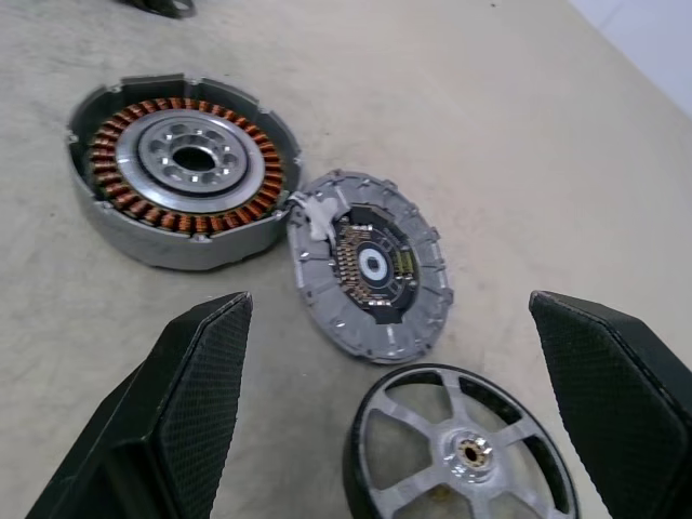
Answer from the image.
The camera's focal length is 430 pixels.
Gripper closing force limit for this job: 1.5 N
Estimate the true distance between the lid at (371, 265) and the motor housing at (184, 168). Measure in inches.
roughly 3.5 inches

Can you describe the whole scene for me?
Several round parts that look like pieces of a disassembled electric motor lie on a pale, plain surface. One holds a ring of copper windings, another has exposed electronics in its middle, and a third is a spoked wheel-like ring. Two dark, textured gripper fingers reach in from the lower left and the right.

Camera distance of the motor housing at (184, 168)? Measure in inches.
roughly 6.8 inches

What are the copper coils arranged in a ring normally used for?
Making magnetic fields to drive a motor

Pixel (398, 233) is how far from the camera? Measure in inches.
roughly 8.1 inches

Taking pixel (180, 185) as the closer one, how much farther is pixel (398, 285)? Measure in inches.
roughly 1.2 inches

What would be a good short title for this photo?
Disassembled motor parts

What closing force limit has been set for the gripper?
The gripper's closing force limit is 1.5 N.

